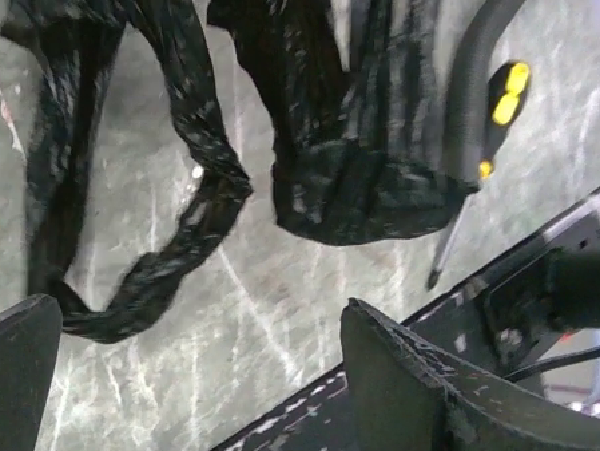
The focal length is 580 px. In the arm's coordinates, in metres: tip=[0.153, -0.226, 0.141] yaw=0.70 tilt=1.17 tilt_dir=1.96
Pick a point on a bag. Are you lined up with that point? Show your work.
Bag: at (366, 169)
Going straight down, the gripper lands at: (40, 321)
Offset right in the image ~ 0.037 m
Offset up in the image ~ 0.037 m
Image right, in the arm's axes = (cos(yaw), sin(yaw)) = (cos(0.70), sin(0.70)) = (0.765, 0.644)
Image up, in the arm's axes = (-sin(yaw), cos(yaw)) = (-0.644, 0.765)
Move = offset right * image right + offset up * image up = 0.037 * (0.765, 0.644) + 0.037 * (-0.644, 0.765) = (0.004, 0.052) m
Target = tip + move = (0.153, -0.226) + (0.004, 0.052) = (0.157, -0.174) m
Distance to move = sqrt(0.004**2 + 0.052**2) = 0.052 m
Lined up (within 0.02 m)? 0.052 >= 0.02, so no
